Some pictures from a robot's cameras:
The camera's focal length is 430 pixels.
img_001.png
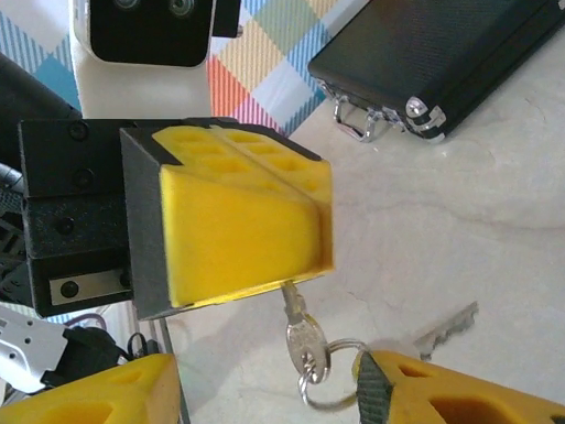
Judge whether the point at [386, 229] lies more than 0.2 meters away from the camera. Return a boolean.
True
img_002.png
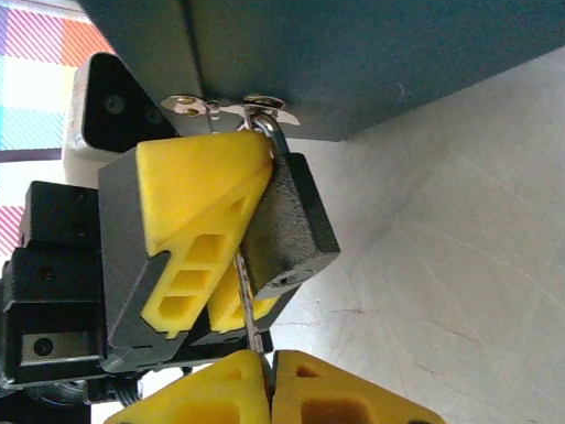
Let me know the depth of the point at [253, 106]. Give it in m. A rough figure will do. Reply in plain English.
0.12 meters or so.
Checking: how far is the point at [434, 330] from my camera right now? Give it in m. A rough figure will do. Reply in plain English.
About 0.15 meters.
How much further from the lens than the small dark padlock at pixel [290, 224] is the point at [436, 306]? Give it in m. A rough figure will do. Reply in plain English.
Looks like 0.05 meters.
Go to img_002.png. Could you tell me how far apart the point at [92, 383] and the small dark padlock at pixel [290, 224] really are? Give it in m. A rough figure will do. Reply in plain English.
Roughly 0.13 meters.
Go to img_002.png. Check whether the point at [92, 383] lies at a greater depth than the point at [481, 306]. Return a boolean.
True
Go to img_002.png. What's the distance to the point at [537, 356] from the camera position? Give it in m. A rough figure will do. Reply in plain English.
That's 0.12 meters.
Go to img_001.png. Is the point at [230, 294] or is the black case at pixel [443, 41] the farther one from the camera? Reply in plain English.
That would be the black case at pixel [443, 41].
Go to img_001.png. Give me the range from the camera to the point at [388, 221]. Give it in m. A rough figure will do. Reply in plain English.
0.46 meters or so.
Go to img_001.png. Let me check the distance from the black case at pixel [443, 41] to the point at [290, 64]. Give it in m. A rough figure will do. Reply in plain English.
I get 0.33 meters.
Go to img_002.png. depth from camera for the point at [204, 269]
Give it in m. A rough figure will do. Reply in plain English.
Roughly 0.12 meters.
